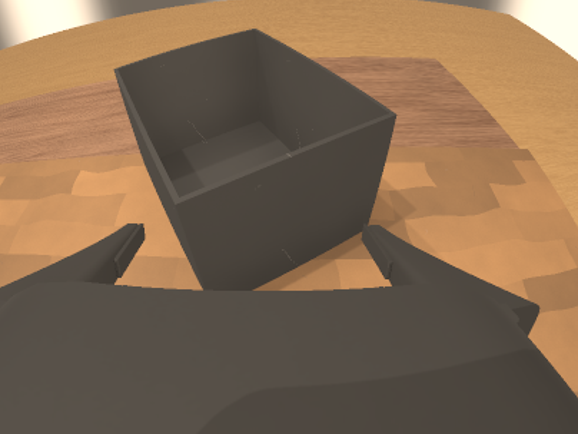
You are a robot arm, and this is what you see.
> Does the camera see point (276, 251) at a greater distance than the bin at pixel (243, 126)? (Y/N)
N
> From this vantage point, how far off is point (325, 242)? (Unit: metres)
0.19
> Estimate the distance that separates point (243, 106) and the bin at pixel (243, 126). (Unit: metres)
0.02
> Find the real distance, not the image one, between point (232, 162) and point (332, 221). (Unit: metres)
0.10
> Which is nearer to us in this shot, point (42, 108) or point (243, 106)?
point (243, 106)
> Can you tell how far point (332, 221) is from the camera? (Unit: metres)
0.18
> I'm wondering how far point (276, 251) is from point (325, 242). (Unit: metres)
0.04
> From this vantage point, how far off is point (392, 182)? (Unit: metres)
0.24
